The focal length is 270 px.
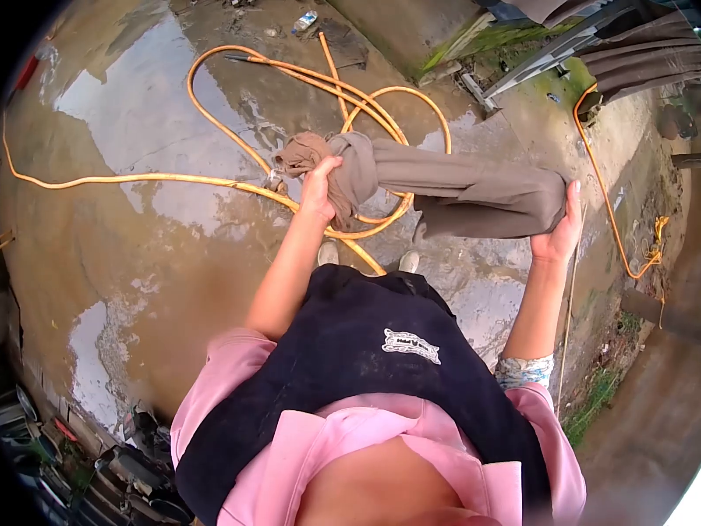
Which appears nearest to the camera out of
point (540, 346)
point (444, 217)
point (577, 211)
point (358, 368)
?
point (358, 368)

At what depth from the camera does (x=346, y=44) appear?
1160 mm

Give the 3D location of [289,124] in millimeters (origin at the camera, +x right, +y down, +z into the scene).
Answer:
(-321, -694, 1211)

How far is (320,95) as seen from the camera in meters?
1.20

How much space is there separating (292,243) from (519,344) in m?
0.38

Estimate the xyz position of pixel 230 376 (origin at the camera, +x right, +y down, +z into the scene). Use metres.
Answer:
(-0.122, 0.110, 0.231)

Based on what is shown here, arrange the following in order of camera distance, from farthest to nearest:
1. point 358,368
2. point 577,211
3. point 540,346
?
1. point 540,346
2. point 577,211
3. point 358,368

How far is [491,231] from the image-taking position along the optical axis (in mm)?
389

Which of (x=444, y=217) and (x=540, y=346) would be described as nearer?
(x=540, y=346)

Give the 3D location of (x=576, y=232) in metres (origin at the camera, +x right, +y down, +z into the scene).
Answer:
(0.284, -0.043, 0.251)

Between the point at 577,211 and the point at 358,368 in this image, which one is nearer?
the point at 358,368

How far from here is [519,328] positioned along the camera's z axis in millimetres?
333

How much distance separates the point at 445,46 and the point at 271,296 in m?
1.23

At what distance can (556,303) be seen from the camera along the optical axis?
291 mm

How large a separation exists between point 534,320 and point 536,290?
0.05m

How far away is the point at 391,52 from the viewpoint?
1120mm

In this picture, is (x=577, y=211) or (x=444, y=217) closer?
(x=577, y=211)

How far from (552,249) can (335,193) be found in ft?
1.13

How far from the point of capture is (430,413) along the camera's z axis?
17.7cm

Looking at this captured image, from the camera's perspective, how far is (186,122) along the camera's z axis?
1149 mm

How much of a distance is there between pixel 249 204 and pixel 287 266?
1.00 m

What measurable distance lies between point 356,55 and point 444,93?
0.55 m

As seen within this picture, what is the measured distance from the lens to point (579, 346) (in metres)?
1.70
